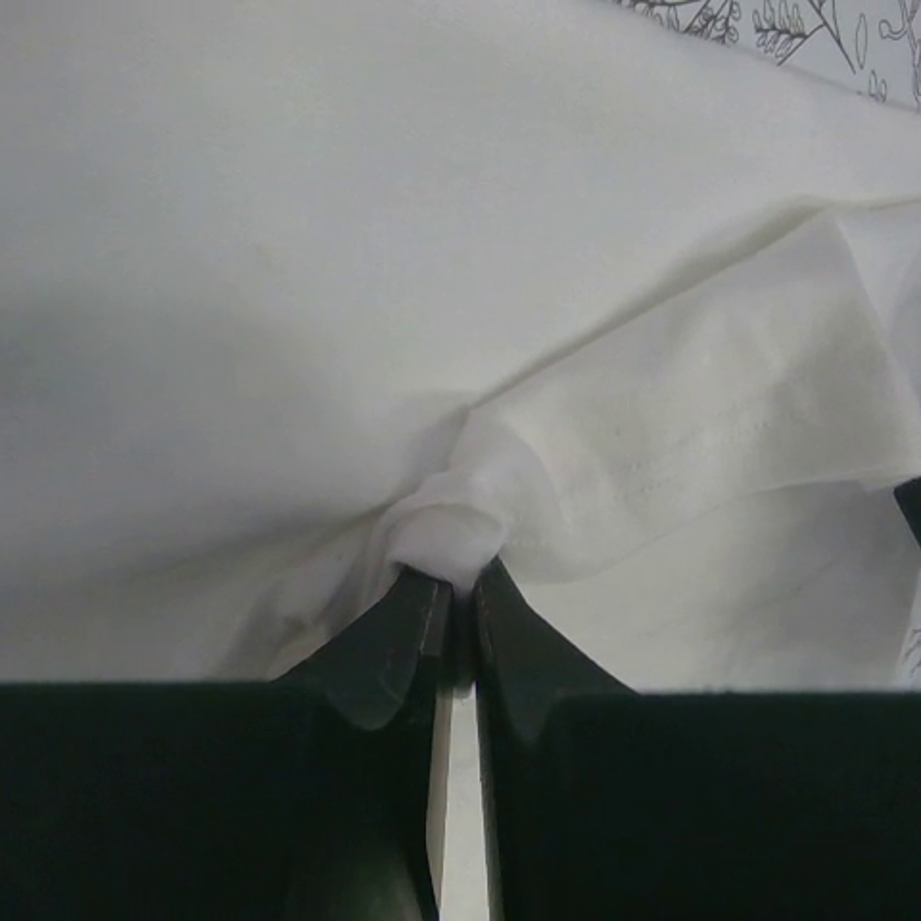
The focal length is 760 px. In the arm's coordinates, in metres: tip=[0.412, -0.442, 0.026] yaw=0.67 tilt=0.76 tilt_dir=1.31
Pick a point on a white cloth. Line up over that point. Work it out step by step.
White cloth: pixel (208, 259)
Going straight down, the gripper lands at: (454, 556)
Error right in the image ≈ -0.040 m
Error up in the image ≈ 0.062 m
Image right, in the arm's axes = (cos(yaw), sin(yaw)) = (cos(0.67), sin(0.67)) = (0.784, 0.621)
Image up, in the arm's axes = (-sin(yaw), cos(yaw)) = (-0.621, 0.784)
Move = error right * image right + error up * image up = -0.040 * (0.784, 0.621) + 0.062 * (-0.621, 0.784) = (-0.070, 0.024) m
Target = tip + move = (0.412, -0.442) + (-0.070, 0.024) = (0.342, -0.418) m
Length of the move = sqrt((-0.070)^2 + 0.024^2) = 0.074 m
Lined up to begin with (within 0.02 m)? 0.074 >= 0.02, so no
